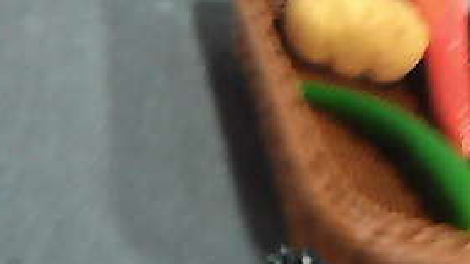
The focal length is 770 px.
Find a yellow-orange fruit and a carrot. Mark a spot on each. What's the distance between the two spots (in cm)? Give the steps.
Yellow-orange fruit: pixel (357, 26), depth: about 45.4 cm
Carrot: pixel (448, 56), depth: about 48.0 cm
Gap across the image: about 6.1 cm
Depth gap = 48.0 - 45.4 = 2.6 cm
Total distance = sqrt(gap across the image^2 + depth gap^2) = sqrt(6.1^2 + 2.6^2) = 6.6 cm
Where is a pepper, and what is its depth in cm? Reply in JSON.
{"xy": [415, 159], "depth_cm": 40.0}
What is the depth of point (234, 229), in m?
0.344
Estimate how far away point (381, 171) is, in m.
0.414
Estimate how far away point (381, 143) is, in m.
0.429
